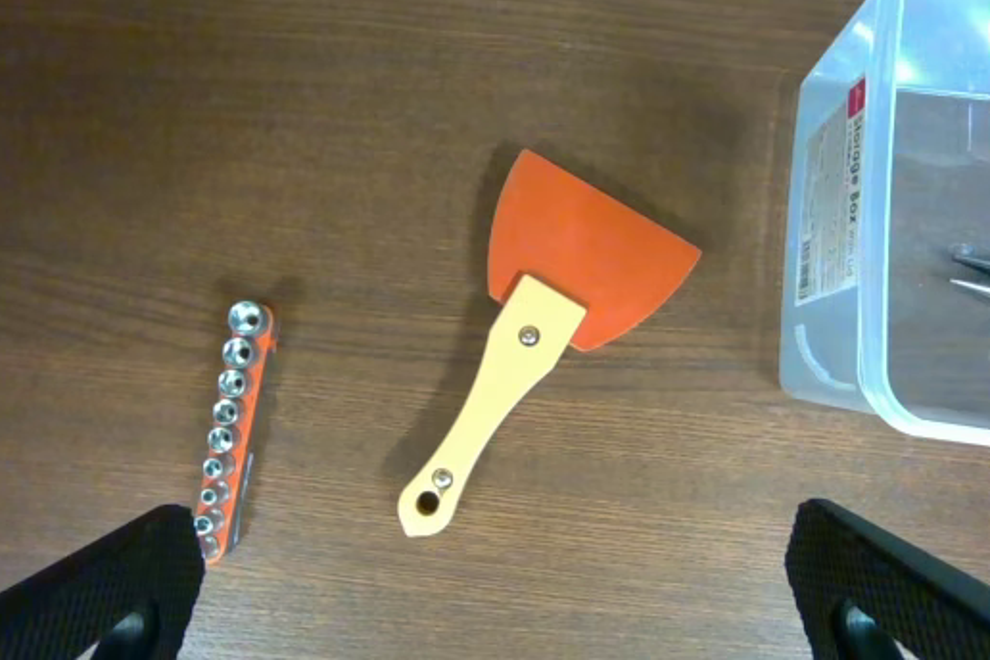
- To line the gripper up with the wooden handle along the image's horizontal axis, should it move left or right?
- right
- If the gripper were moved 40 centimetres forward, would its fingertips stop short of the wooden handle?
- no
- The gripper won't move. Which way, right or left in this image, does the orange scraper have to travel to get in line with it?
- left
